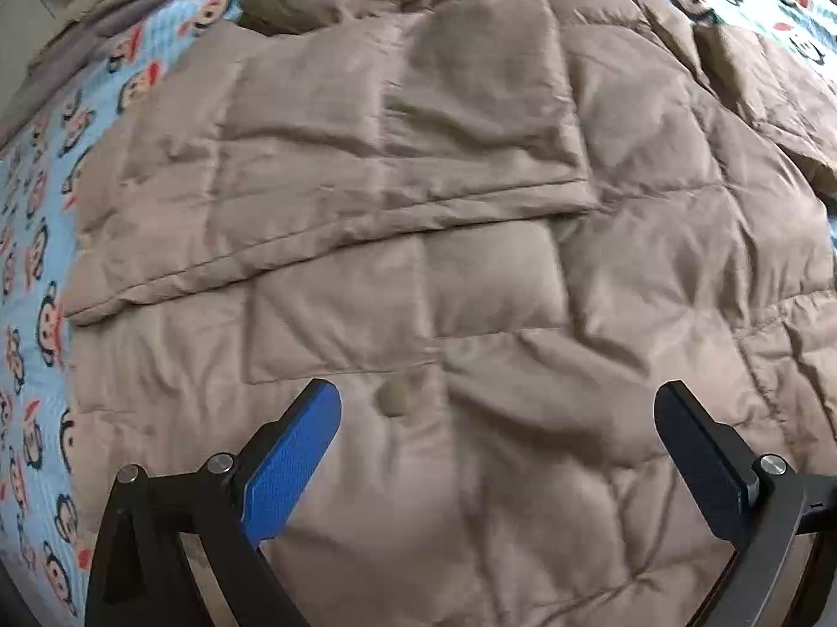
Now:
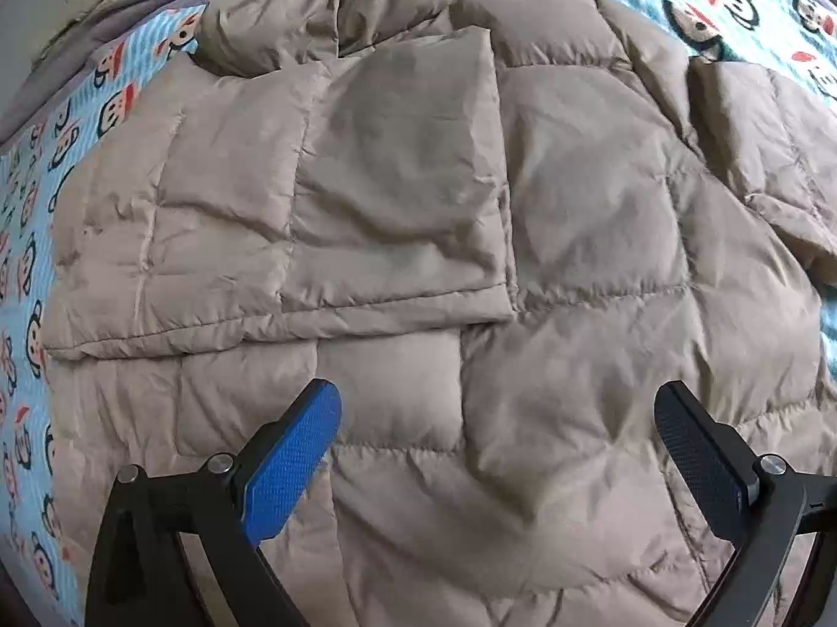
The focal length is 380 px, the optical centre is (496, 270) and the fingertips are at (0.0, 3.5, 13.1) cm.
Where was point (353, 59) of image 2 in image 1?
[419, 14]
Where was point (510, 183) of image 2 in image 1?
[576, 106]
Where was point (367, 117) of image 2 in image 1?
[453, 54]
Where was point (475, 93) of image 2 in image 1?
[545, 36]
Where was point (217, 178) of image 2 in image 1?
[303, 106]
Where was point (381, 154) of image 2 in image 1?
[472, 81]
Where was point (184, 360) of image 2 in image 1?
[260, 280]
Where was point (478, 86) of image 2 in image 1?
[546, 31]
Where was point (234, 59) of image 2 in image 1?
[293, 17]
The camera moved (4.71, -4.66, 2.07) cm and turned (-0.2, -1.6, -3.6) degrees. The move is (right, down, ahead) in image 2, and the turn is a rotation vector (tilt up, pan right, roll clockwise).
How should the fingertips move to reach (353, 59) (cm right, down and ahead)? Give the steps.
In image 1: (419, 14)
Lens distortion: too large to triangulate
Depth by eye ≈ 17.3 cm
Right of the camera ≈ -7.8 cm
Down from the camera ≈ -11.5 cm
From the fingertips = (right, down, depth) - fingertips = (-7.8, -11.5, 17.3) - (0.0, 3.5, 13.1) = (-7.8, -15.0, 4.2) cm
Between the fingers? no
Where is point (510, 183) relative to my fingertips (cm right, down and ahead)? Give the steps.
In image 1: (576, 106)
Lens distortion: too large to triangulate
Depth by eye ≈ 16.5 cm
Right of the camera = (x - centre x) × depth / focal length = (510 - 496) × 16.5 / 380 = 0.6 cm
Down from the camera = (y - centre y) × depth / focal length = (183 - 270) × 16.5 / 380 = -3.8 cm
From the fingertips = (right, down, depth) - fingertips = (0.6, -3.8, 16.5) - (0.0, 3.5, 13.1) = (0.6, -7.3, 3.4) cm
Between the fingers? no
